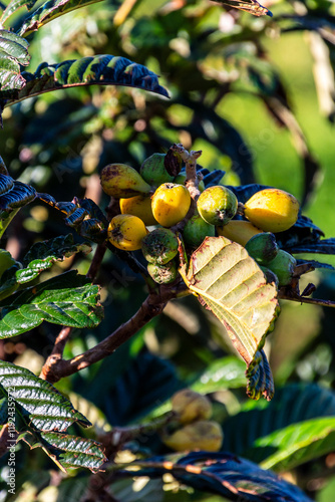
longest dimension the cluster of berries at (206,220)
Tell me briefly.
Around 12.0 cm, longest side.
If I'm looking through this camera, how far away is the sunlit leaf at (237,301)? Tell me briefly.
The depth is 50.3 cm.
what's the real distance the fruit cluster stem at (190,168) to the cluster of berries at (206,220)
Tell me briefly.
Just about 3.8 cm.
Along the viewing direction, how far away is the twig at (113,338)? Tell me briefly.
The camera is 55.9 cm from the twig at (113,338).
